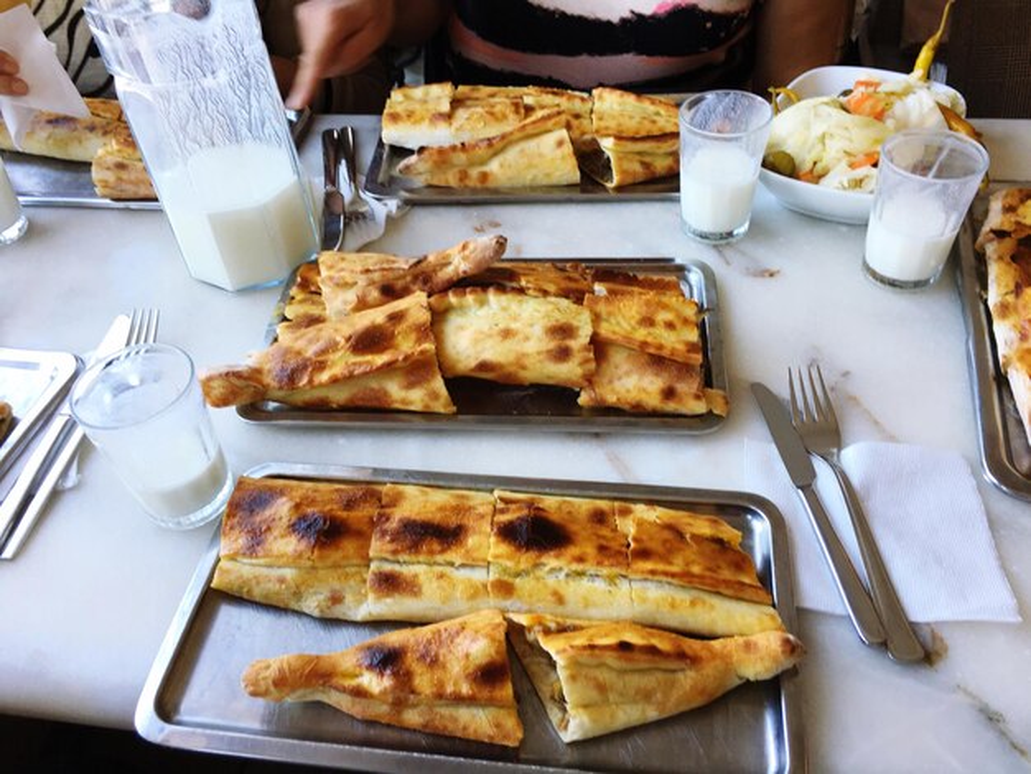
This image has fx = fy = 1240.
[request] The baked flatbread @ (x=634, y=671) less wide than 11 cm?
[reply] yes
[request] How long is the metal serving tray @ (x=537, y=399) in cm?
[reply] about 30.7 cm
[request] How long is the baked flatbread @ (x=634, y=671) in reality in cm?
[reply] about 13.8 cm
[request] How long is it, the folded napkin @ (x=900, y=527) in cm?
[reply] about 17.2 cm
